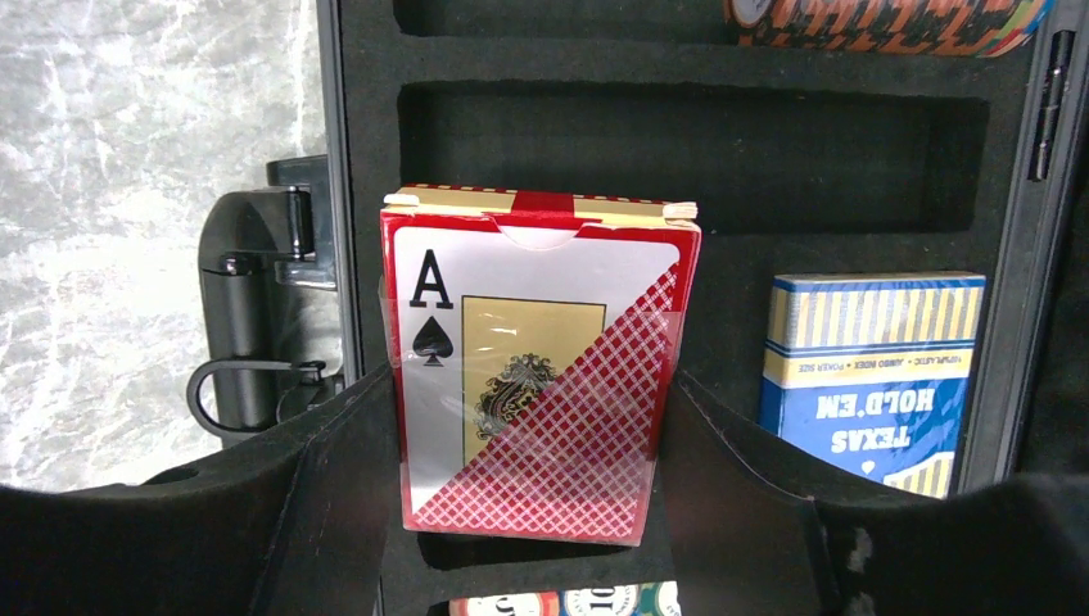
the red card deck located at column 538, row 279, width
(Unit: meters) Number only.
0.064
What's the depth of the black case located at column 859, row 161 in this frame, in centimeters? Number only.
18.5
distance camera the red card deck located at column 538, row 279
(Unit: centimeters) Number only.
11.7
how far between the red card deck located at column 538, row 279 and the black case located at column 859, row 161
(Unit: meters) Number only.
0.133
